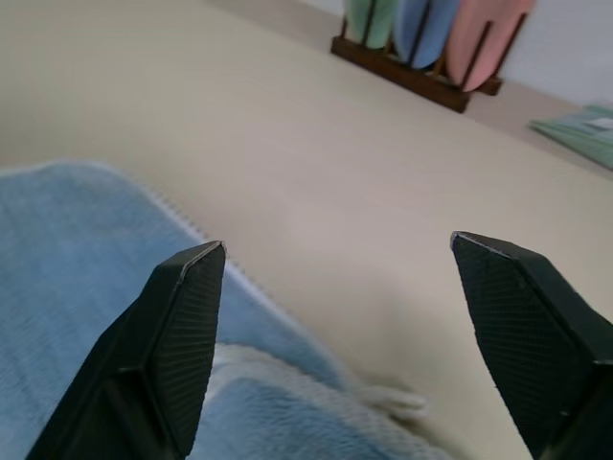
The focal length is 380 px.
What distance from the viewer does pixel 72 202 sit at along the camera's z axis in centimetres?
22.4

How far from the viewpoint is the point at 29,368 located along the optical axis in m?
0.15

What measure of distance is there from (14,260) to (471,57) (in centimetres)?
46.8

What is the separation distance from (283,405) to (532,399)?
0.10 metres

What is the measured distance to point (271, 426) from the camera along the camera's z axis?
14.5 centimetres

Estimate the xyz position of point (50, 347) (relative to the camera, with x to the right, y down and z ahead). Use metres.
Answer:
(-0.105, 0.049, 0.156)

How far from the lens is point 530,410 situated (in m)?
0.07

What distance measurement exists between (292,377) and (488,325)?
0.329ft

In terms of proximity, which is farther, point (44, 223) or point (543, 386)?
point (44, 223)

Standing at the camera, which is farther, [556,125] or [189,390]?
[556,125]

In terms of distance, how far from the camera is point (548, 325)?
0.210ft

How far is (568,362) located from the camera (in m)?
0.06

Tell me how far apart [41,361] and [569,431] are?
176mm

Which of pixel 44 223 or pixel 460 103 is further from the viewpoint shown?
pixel 460 103

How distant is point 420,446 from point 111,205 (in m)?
0.21

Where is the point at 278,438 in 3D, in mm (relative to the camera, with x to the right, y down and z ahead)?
(-9, 79, 142)

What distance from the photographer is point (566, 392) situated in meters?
0.06

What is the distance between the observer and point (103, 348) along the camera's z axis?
0.199 ft

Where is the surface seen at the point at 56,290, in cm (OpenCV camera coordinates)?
(-11.6, 2.9, 17.7)

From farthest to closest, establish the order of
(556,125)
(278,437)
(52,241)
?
(556,125), (52,241), (278,437)

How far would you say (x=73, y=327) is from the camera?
164 mm

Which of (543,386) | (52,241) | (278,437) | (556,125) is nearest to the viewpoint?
(543,386)

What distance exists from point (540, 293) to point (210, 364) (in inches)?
2.71
